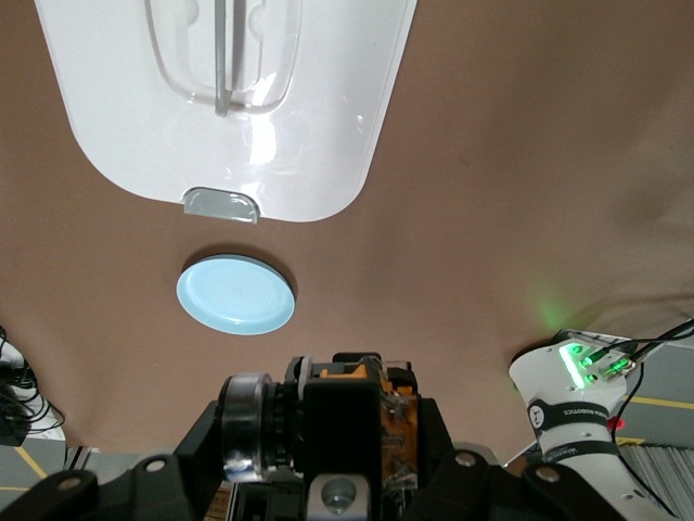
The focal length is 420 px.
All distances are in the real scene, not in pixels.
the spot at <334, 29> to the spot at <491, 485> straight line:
275 mm
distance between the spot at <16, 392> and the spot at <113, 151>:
890 mm
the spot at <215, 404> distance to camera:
151 mm
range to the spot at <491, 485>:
106 mm
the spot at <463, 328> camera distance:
757 mm
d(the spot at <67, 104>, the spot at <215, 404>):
281 mm
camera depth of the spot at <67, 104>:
309 mm
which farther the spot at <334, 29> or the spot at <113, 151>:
the spot at <113, 151>
